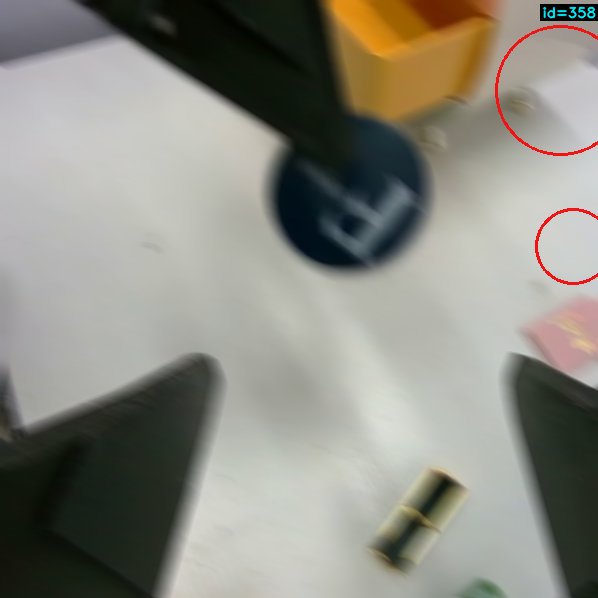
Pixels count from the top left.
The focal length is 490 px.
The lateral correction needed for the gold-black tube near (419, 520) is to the right.
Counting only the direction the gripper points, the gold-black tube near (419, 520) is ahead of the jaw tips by 24 millimetres.
